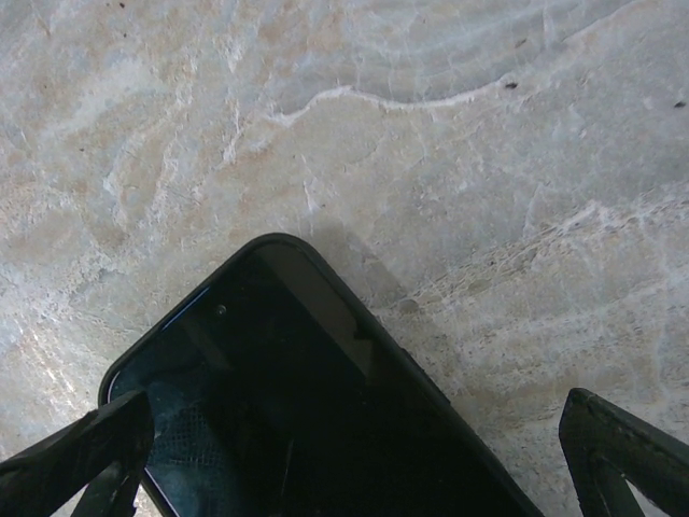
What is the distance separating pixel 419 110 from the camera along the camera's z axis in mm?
125

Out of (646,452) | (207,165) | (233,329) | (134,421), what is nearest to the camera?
(646,452)

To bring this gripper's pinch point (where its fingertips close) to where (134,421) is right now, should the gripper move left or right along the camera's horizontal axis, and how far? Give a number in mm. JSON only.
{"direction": "left", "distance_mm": 47}

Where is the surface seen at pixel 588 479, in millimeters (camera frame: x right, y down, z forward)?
(48, 44, 84)

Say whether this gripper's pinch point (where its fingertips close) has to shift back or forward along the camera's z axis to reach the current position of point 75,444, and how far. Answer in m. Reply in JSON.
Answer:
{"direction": "back", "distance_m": 0.025}

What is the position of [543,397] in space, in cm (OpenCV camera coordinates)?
(5.1, 3.6, 10.9)

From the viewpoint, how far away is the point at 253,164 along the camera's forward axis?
13.0cm

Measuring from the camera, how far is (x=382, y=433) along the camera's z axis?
0.335 ft

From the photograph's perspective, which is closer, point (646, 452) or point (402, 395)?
point (646, 452)

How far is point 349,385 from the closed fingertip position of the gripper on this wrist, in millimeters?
11

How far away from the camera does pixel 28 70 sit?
5.83 inches

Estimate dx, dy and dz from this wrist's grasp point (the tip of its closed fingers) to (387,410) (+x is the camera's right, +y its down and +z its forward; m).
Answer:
(0.007, 0.002, 0.008)

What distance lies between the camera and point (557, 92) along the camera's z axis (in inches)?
4.73

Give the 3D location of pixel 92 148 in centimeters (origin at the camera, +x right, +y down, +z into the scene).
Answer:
(-8.6, -3.7, 13.9)

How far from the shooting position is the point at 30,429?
0.418 ft

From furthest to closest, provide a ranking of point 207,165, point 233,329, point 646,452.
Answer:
point 207,165 > point 233,329 > point 646,452

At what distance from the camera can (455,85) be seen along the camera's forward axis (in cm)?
12.5

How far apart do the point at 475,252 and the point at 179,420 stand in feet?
0.300

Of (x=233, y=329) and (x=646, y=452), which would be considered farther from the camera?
(x=233, y=329)

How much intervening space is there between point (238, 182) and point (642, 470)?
0.387 ft

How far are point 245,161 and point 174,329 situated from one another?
0.178 ft

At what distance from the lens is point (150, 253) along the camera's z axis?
0.428ft

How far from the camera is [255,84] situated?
0.134 m

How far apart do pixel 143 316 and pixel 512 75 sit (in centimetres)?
13.2

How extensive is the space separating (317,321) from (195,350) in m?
0.034

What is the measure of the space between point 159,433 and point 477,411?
84 mm

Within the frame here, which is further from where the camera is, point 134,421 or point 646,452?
point 134,421
